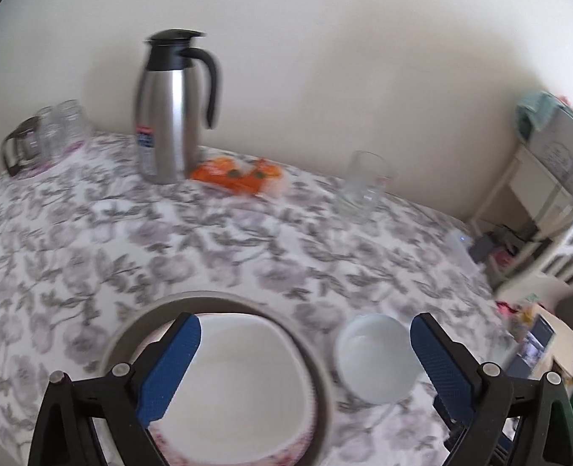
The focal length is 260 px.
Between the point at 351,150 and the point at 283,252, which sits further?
the point at 351,150

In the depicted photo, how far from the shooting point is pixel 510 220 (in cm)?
60.6

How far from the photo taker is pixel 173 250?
1.153 ft

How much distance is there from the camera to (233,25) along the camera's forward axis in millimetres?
376

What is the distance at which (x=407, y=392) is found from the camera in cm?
22.5

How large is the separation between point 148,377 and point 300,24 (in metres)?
0.540

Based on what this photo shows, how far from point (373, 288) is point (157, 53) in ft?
1.623

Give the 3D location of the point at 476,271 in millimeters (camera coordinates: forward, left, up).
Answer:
(439, -401, -80)

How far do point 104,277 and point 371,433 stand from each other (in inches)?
15.86

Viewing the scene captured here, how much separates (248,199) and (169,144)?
0.563 feet

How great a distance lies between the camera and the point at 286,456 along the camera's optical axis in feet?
0.552

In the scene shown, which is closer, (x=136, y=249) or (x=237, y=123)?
(x=136, y=249)

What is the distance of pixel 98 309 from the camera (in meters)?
0.263

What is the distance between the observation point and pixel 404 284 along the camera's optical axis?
0.397 metres

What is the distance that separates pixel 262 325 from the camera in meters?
0.185

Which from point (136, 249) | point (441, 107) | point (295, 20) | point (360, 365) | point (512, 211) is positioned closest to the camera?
point (360, 365)

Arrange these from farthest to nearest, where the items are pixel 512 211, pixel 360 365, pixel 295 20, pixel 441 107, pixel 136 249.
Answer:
pixel 512 211, pixel 441 107, pixel 295 20, pixel 136 249, pixel 360 365

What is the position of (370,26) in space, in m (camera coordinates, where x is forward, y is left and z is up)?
(0.357, -0.149, 0.394)

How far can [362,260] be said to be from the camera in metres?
0.414

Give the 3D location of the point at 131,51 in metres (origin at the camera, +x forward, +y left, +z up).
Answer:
(0.401, 0.361, 0.412)

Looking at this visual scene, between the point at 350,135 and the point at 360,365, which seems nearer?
the point at 360,365

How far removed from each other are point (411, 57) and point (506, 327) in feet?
1.960

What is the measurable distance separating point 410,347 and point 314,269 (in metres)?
0.179
